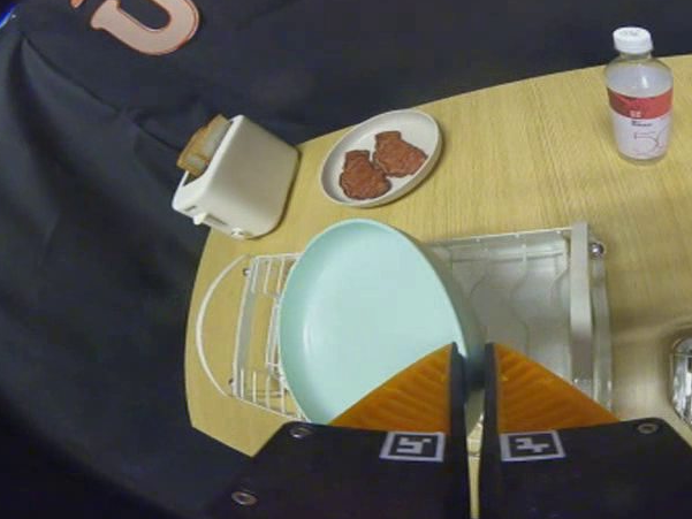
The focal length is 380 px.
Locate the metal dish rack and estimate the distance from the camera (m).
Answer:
(533, 285), 0.318 m

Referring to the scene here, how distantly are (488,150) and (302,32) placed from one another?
1.168ft

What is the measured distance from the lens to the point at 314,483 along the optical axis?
2.65 inches

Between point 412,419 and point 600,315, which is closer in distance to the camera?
point 412,419

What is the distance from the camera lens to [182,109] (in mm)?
761

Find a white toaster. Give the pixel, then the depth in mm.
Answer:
(235, 175), 547 mm

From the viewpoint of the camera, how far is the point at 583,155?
328mm

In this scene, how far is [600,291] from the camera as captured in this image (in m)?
0.281

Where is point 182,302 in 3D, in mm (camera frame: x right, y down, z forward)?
(-518, 158, 1095)

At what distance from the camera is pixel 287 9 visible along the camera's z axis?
438 mm

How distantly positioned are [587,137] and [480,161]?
0.133 metres

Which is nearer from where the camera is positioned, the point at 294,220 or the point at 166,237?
the point at 294,220

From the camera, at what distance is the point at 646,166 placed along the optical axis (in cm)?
27.7

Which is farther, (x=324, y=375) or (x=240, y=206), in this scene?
(x=240, y=206)

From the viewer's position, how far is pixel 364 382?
8.60 inches

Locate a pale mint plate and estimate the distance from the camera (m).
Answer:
[367,315], 0.224 m

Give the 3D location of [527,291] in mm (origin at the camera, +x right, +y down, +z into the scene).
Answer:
(166, 38, 319)

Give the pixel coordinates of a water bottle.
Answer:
(639, 98)

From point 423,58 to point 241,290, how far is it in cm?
50.4

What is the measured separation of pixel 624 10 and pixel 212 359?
2.823 ft

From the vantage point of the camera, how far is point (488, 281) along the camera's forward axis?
349 millimetres
